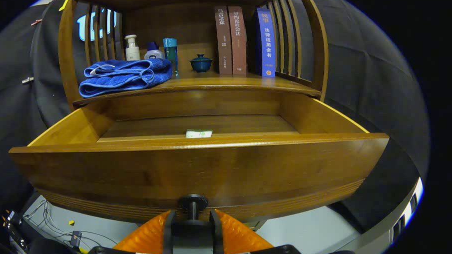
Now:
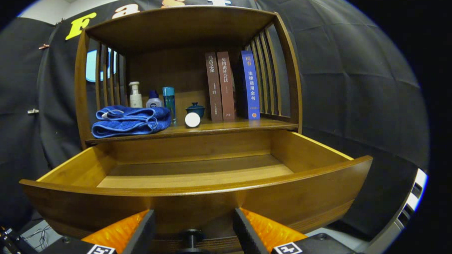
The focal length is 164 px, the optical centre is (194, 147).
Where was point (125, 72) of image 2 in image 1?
[121, 28]
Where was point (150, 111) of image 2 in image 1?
[147, 63]
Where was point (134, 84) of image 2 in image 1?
[131, 37]
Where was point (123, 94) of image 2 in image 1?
[118, 50]
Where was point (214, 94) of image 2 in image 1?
[224, 46]
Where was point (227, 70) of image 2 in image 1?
[239, 24]
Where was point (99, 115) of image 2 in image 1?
[88, 72]
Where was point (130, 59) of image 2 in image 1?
[127, 15]
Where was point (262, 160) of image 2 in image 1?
[273, 124]
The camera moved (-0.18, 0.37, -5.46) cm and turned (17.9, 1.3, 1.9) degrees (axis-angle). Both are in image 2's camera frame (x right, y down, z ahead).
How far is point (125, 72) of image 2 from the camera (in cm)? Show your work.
In image 1: (121, 28)
Lens distortion: too large to triangulate
Depth ≈ 58.5 cm
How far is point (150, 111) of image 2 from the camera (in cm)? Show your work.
In image 1: (147, 63)
Lens distortion: too large to triangulate
Depth ≈ 37.0 cm
